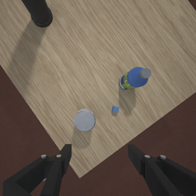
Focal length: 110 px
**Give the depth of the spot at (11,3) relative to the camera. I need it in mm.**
It's about 456 mm away.

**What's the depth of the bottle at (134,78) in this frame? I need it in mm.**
I'd say 371 mm.

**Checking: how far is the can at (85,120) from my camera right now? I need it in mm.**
Its depth is about 366 mm.

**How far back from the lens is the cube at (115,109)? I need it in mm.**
It's 468 mm away.

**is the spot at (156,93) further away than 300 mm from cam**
yes

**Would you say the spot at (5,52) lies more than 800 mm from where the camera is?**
no

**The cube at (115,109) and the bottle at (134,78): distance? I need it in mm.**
Somewhere around 154 mm.

